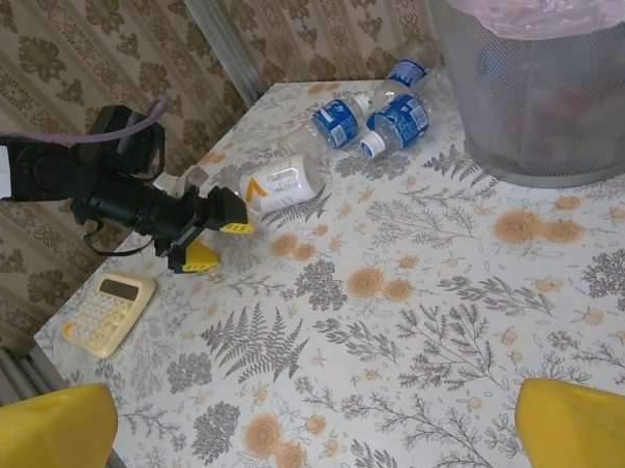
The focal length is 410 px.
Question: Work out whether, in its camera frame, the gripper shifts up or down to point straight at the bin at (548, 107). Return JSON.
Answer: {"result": "up"}

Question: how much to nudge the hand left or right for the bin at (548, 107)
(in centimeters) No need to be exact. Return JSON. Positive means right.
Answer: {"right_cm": 22}

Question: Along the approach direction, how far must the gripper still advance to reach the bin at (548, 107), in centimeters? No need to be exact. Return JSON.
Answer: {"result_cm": 31}

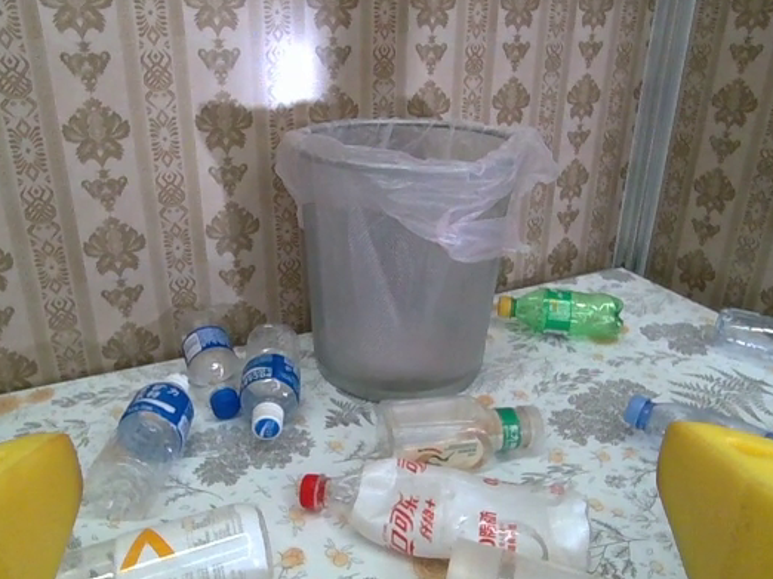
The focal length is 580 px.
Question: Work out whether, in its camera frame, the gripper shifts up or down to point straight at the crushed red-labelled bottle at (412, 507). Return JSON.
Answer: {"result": "down"}

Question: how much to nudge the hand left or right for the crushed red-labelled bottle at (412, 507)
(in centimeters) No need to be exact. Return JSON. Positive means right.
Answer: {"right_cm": 4}

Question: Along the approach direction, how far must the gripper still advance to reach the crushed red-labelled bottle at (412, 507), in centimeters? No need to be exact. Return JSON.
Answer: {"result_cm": 25}

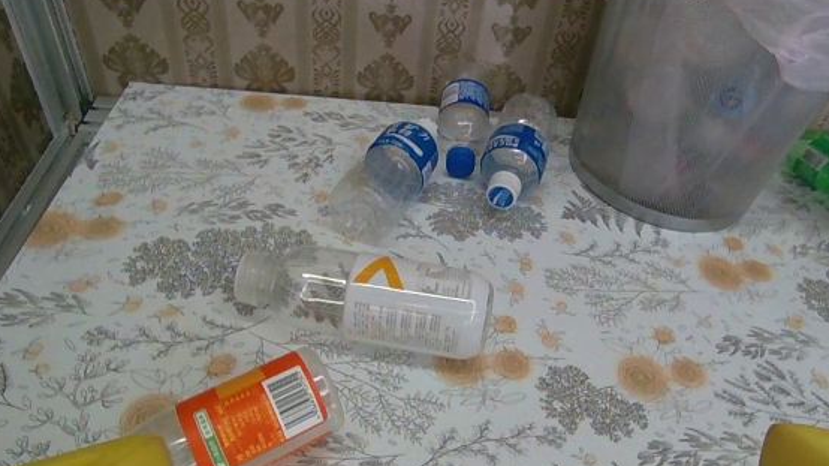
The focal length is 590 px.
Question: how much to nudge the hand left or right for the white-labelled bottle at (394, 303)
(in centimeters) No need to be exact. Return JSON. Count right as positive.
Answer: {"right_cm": -4}

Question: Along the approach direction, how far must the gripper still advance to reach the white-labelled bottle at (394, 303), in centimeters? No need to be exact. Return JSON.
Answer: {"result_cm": 28}

